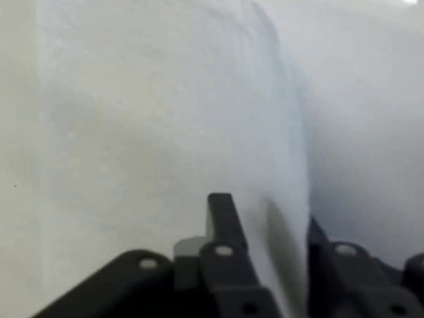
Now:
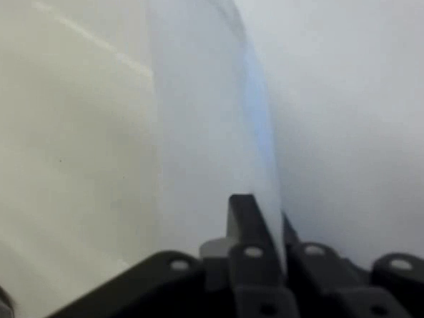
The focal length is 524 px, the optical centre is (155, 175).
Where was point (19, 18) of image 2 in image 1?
out of view
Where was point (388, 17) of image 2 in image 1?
out of view
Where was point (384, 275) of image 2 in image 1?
on the gripper
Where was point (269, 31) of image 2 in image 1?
out of view
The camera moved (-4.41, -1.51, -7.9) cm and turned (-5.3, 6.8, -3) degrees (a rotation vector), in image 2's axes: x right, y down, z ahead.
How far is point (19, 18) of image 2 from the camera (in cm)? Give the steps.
Match in image 1: out of view, so can't triangulate
Estimated depth ≈ 32.0 cm
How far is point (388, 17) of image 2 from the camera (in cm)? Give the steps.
Match in image 1: out of view, so can't triangulate
Estimated depth ≈ 21.9 cm
